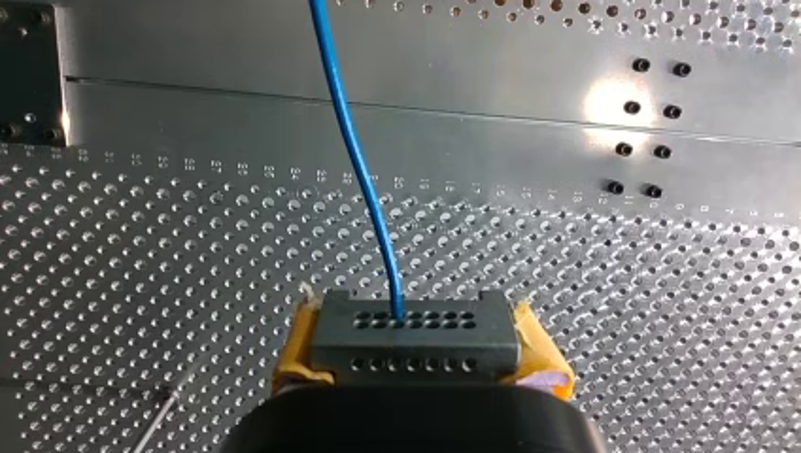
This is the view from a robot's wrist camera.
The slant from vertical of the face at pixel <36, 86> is 89°.
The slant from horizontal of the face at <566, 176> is 0°.
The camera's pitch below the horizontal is 74°.
